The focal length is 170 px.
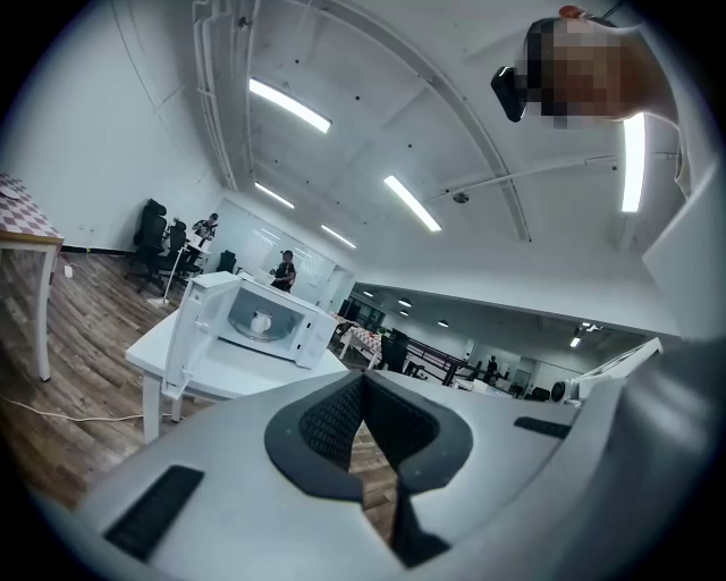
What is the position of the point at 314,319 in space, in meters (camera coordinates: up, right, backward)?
(-0.123, -0.183, -0.646)

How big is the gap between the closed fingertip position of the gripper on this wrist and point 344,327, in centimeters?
400.8

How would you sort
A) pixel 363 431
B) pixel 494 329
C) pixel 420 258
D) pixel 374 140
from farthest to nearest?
pixel 494 329 > pixel 420 258 > pixel 374 140 > pixel 363 431

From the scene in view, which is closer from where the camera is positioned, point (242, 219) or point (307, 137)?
point (307, 137)

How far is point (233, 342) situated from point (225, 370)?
0.642 feet

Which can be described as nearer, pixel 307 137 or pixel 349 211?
pixel 307 137

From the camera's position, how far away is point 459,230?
324.7cm

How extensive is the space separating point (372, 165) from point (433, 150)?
1.199 metres

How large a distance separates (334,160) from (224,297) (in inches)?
145.72

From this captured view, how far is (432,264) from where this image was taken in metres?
3.553

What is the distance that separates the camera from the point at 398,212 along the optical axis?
12.487ft

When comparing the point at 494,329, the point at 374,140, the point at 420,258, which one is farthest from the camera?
the point at 494,329

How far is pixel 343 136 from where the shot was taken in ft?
7.728

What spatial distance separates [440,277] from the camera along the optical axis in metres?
3.269

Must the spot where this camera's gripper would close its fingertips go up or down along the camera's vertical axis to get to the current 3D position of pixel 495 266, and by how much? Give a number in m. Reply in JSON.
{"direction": "up", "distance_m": 0.428}

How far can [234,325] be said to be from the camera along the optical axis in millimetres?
571

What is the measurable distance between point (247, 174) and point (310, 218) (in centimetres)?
240.5

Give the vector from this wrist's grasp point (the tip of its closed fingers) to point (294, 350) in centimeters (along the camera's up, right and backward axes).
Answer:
(-18.8, -27.0, -50.9)

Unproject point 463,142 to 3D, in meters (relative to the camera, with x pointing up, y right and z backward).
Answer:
(1.883, 1.311, -1.622)

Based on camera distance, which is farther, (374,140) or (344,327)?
(344,327)

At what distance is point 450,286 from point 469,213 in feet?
4.584

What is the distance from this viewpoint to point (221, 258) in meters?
3.840

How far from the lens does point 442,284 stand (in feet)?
10.399

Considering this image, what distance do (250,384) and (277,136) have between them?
445.0 centimetres

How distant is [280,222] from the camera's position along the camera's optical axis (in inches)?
191.87

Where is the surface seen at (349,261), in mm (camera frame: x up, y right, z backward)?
(936, -419, -5995)

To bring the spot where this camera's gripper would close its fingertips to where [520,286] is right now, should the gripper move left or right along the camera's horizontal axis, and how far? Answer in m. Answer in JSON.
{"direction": "right", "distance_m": 2.409}
